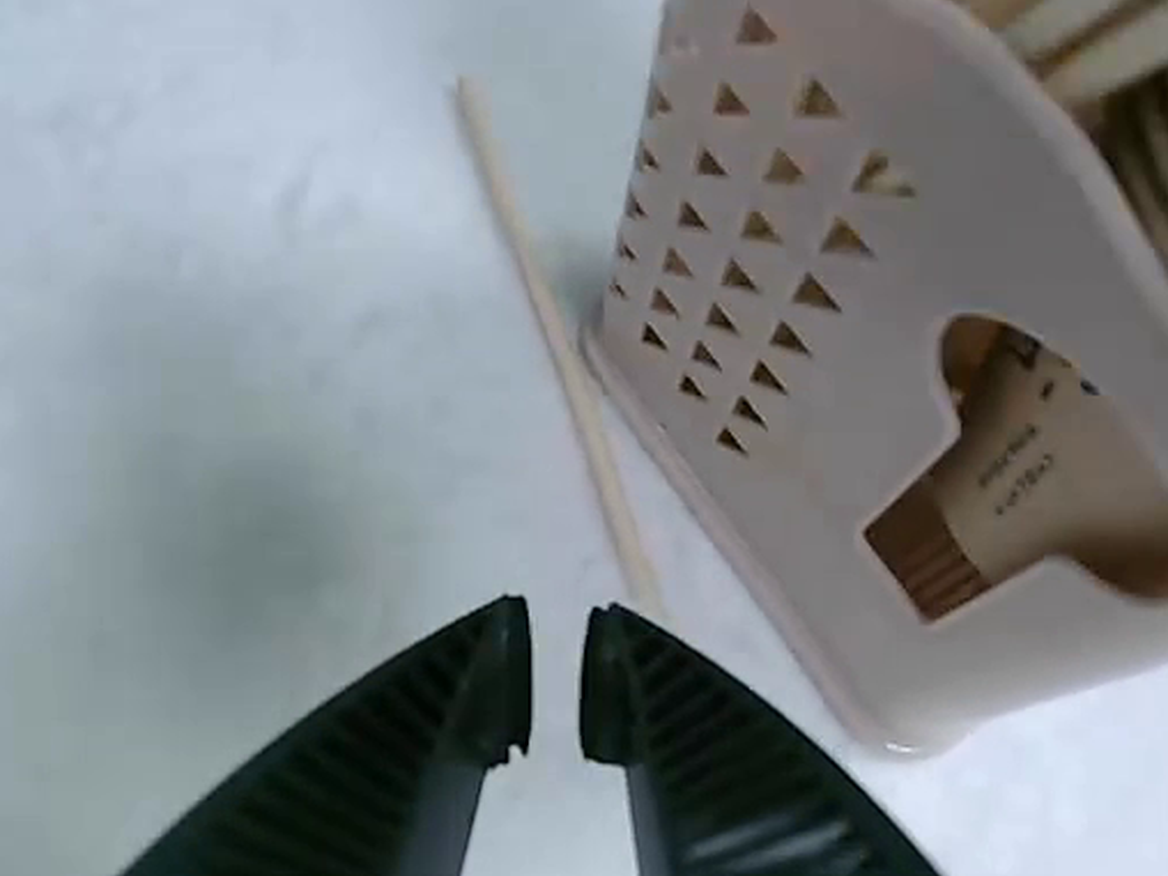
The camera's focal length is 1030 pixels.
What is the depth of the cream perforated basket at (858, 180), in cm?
16.7
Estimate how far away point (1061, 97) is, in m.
0.122
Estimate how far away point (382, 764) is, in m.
0.102
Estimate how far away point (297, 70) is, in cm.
31.0
